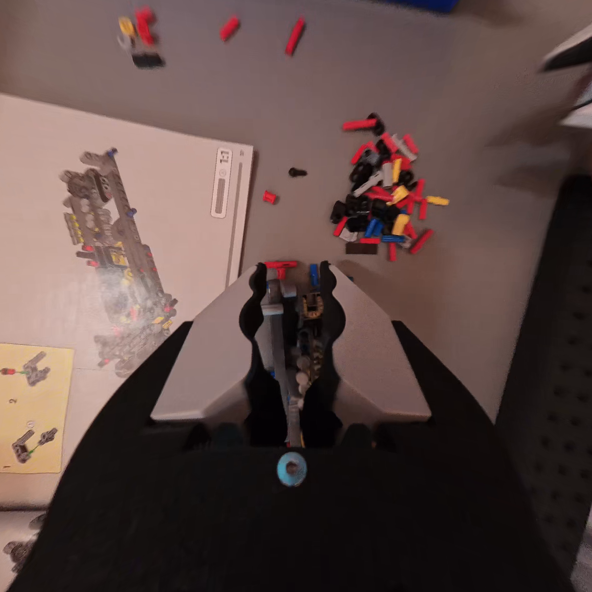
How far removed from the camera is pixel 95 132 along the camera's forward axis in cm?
15.8

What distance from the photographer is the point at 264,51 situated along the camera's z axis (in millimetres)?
173

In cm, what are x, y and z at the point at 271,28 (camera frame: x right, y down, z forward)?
(-1.7, -18.6, 17.2)

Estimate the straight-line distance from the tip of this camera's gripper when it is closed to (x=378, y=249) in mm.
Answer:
79

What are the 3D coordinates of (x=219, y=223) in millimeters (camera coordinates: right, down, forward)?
(-53, -51, 173)

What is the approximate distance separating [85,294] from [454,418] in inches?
8.11

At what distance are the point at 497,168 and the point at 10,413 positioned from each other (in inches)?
15.51

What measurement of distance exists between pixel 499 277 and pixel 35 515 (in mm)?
374

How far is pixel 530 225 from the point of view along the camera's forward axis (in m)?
0.211

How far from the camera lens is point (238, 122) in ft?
0.567

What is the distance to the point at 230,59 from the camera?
0.557ft

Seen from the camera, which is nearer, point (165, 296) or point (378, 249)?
point (165, 296)

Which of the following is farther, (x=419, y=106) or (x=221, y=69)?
(x=419, y=106)

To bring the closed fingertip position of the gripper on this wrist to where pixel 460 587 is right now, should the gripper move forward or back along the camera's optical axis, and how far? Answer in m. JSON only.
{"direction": "back", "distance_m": 0.116}

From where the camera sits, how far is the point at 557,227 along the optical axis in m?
0.206

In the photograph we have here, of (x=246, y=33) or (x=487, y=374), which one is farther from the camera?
(x=487, y=374)

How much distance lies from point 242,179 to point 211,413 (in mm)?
155

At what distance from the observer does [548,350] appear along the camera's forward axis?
7.90 inches

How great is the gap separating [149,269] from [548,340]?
1.016ft

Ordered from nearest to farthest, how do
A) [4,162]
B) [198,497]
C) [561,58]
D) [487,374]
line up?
1. [198,497]
2. [561,58]
3. [4,162]
4. [487,374]

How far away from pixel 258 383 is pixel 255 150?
0.166 metres

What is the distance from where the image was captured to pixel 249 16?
170 millimetres

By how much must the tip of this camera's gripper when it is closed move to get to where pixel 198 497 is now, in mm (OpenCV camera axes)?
(-18, 51, -107)

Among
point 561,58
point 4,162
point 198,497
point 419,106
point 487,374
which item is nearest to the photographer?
point 198,497

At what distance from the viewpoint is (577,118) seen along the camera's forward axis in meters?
0.105

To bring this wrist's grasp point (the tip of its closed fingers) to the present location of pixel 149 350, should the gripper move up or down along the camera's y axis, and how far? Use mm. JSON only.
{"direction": "down", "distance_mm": 52}

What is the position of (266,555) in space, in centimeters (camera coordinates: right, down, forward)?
(-0.5, 4.1, 4.0)
